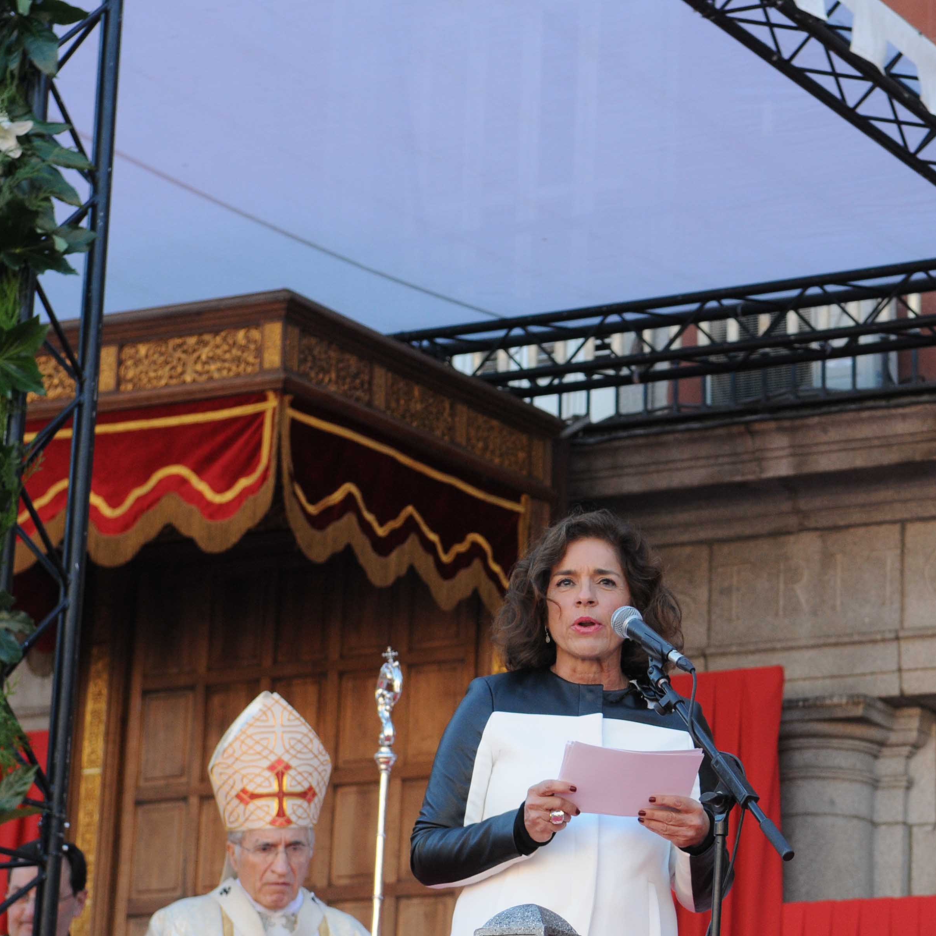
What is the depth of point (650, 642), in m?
3.555
